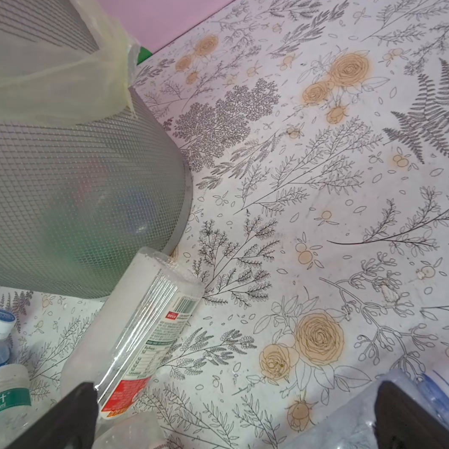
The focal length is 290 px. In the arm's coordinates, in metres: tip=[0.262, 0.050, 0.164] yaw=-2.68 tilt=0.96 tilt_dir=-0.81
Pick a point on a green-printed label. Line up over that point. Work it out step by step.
Green-printed label: at (9, 398)
Spot straight below the gripper: (308, 386)
Error right in the image ~ -0.297 m
Error up in the image ~ -0.011 m
Image right, in the arm's axes = (cos(yaw), sin(yaw)) = (cos(-2.68), sin(-2.68)) = (-0.895, -0.445)
Image up, in the arm's axes = (-sin(yaw), cos(yaw)) = (0.445, -0.895)
Move = error right * image right + error up * image up = -0.297 * (-0.895, -0.445) + (-0.011) * (0.445, -0.895) = (0.261, 0.142) m
Goal = tip + move = (0.262, 0.050) + (0.261, 0.142) = (0.523, 0.192) m
Length of the move = sqrt(0.261**2 + 0.142**2) = 0.297 m
Lined up before moving (within 0.02 m)? 0.297 >= 0.02, so no
